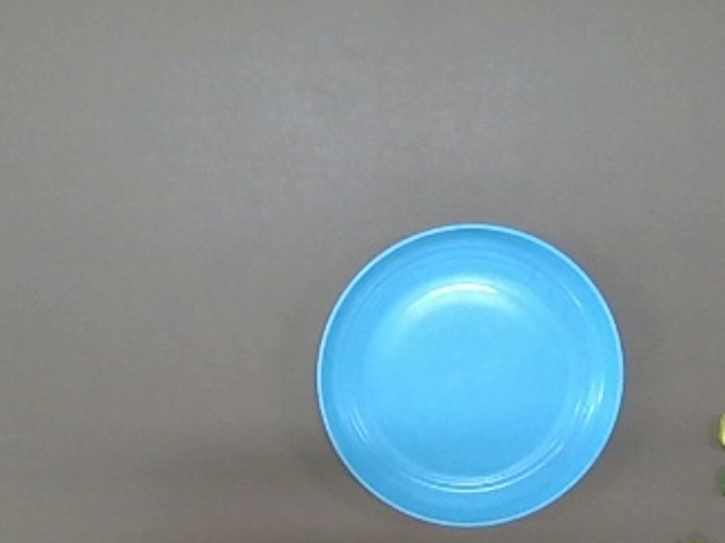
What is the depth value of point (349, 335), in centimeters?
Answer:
About 56.2 centimeters
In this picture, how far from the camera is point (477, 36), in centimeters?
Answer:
About 57.1 centimeters
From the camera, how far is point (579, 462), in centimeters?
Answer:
About 55.2 centimeters
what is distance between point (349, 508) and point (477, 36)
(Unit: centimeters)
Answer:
About 32.3 centimeters
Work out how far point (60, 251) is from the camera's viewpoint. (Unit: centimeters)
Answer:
About 57.8 centimeters
